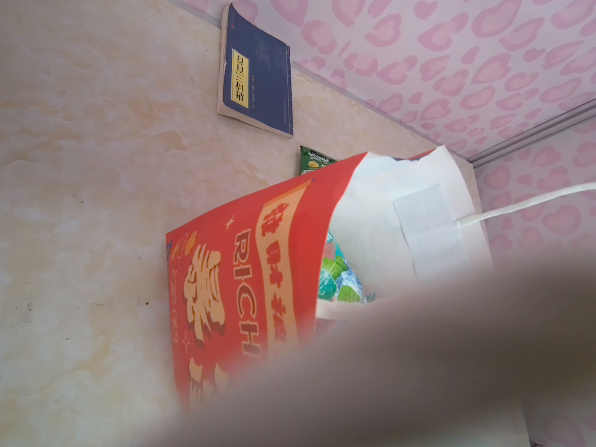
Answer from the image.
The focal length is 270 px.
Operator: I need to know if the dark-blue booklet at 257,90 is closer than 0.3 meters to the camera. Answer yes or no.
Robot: no
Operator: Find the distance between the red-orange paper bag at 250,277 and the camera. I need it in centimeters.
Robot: I'd say 15.1 centimeters.
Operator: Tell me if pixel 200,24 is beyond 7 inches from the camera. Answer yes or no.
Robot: yes
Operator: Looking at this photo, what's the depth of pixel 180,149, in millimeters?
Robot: Pixel 180,149 sits about 363 millimeters away.
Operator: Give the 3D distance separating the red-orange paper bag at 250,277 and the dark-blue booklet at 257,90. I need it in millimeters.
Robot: Roughly 373 millimeters.
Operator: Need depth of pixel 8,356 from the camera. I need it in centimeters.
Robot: Estimated at 23.6 centimeters.
